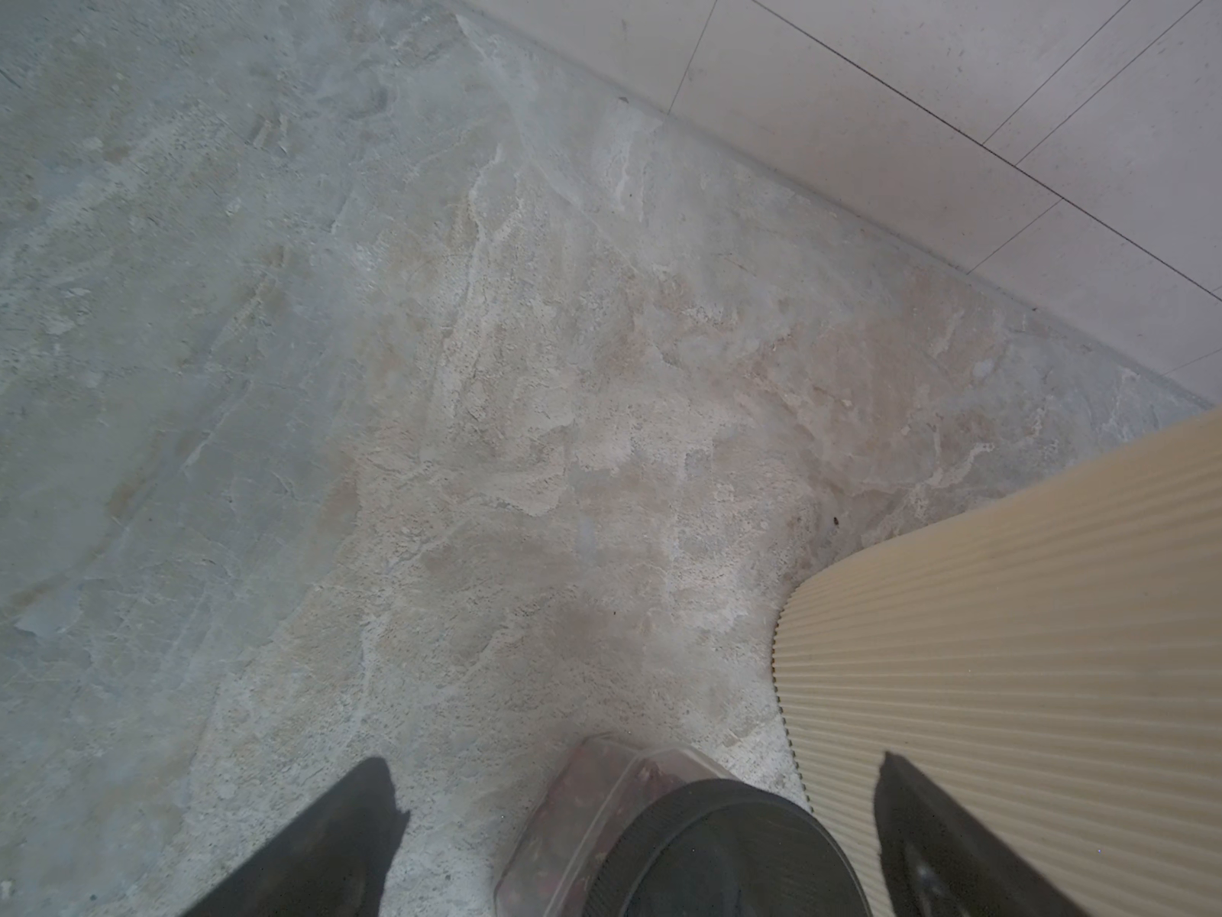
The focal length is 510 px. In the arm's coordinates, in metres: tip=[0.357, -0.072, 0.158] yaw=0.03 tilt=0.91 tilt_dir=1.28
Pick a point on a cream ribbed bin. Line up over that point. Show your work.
Cream ribbed bin: pixel (1114, 651)
Spot straight below the gripper: (509, 731)
Gap right in the image ≈ 0.127 m
Gap up in the image ≈ 0.022 m
Image right, in the arm's axes = (cos(yaw), sin(yaw)) = (cos(0.03), sin(0.03)) = (1.000, 0.030)
Image up, in the arm's axes = (-sin(yaw), cos(yaw)) = (-0.030, 1.000)
Move = gap right × image right + gap up × image up = 0.127 × (1.000, 0.030) + 0.022 × (-0.030, 1.000) = (0.126, 0.026) m
Target = tip + move = (0.357, -0.072) + (0.126, 0.026) = (0.483, -0.046) m
Distance to move = √(0.126² + 0.026²) = 0.129 m
Lined up to begin with (within 0.02 m)? 0.129 ≥ 0.02, so no
